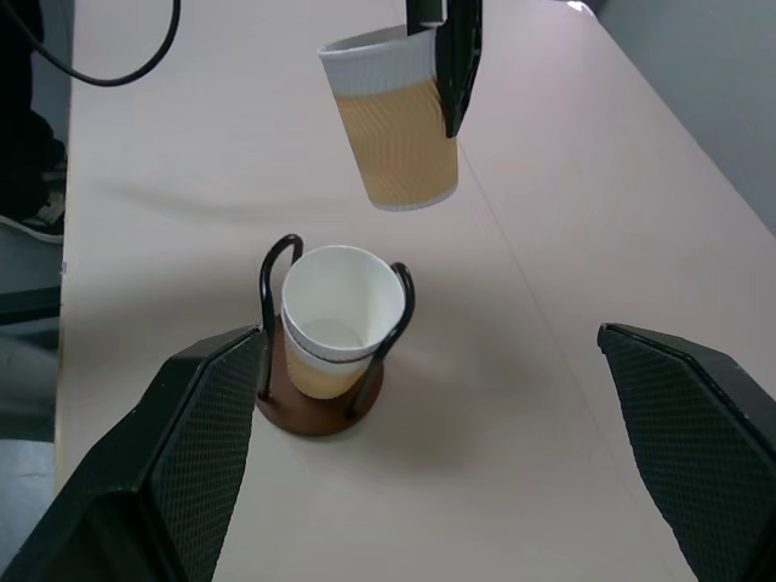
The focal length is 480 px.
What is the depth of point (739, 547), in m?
0.065
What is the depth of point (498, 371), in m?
0.402
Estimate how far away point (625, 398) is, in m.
0.094
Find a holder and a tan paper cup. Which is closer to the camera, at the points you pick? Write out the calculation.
Holder: pixel (303, 415), depth ≈ 33.9 cm
Tan paper cup: pixel (381, 75), depth ≈ 22.8 cm
Compare the depths: 22.8 < 33.9
Closer to the camera: tan paper cup
